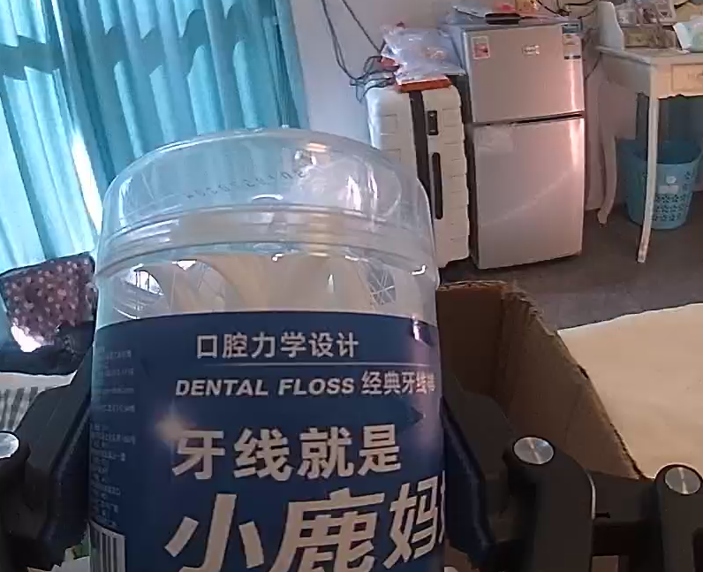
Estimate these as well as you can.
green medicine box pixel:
not in this picture
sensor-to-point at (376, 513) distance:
70 mm
